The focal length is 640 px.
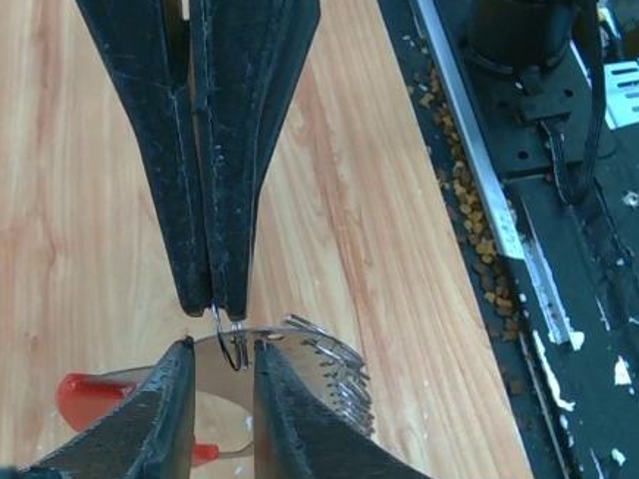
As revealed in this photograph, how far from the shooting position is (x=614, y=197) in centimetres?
39.8

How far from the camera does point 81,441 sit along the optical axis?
3.27 inches

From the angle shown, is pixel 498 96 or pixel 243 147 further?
pixel 498 96

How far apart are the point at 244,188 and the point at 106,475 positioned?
0.06 meters

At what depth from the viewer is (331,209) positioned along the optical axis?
40.5cm

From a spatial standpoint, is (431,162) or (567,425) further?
(431,162)

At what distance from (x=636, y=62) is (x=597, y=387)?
0.747ft

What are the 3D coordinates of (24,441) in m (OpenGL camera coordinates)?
(-0.167, -0.114, -0.335)

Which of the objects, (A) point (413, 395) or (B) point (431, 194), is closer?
(A) point (413, 395)

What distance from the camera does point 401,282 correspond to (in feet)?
1.25

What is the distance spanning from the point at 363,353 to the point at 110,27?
0.938ft

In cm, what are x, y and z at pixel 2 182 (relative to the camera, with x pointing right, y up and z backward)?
(-22.1, 4.0, -42.1)

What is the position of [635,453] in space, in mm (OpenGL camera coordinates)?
(156, -107, -332)

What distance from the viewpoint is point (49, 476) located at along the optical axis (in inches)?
2.62

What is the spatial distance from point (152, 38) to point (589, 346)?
0.33 metres

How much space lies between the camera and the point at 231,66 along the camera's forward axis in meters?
0.10

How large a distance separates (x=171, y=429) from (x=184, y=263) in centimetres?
3.6

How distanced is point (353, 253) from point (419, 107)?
13.0 cm

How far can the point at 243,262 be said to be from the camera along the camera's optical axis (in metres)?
0.12

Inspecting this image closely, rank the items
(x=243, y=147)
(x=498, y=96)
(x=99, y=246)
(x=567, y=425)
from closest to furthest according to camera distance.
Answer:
(x=243, y=147) < (x=567, y=425) < (x=99, y=246) < (x=498, y=96)

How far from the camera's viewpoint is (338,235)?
395mm

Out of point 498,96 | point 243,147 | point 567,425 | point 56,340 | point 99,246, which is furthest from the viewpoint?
point 498,96

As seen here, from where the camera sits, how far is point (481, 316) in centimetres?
36.8
